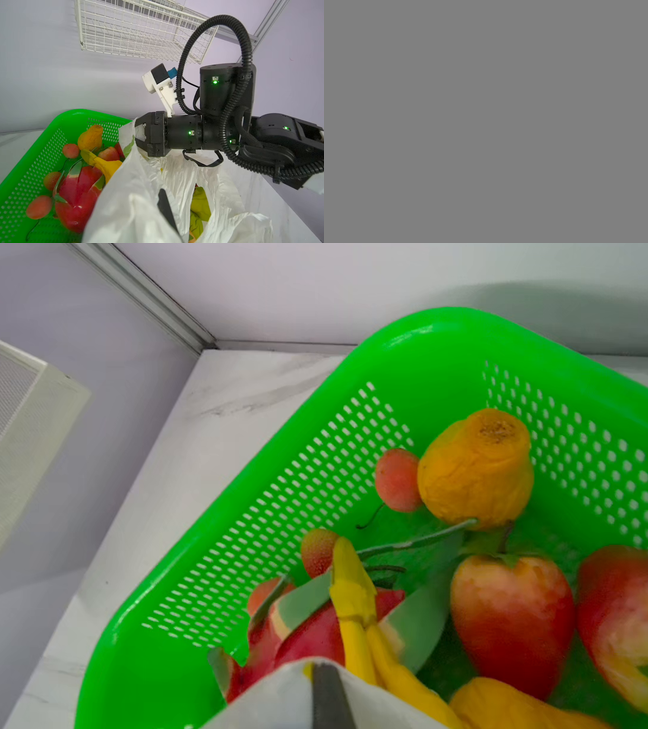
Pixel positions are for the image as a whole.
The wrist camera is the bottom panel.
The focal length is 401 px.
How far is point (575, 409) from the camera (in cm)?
18.4
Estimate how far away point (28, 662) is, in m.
0.56
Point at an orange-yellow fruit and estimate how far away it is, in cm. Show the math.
Location: (475, 475)
Endpoints: (417, 476), (531, 464)
Apparent size = √((531 - 417)² + (476 - 464)²) = 115 px
True size ≈ 6.4 cm
Depth = focal length × true size / apparent size = 401 × 6.4 / 115 = 22.3 cm
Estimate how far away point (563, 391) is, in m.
0.19
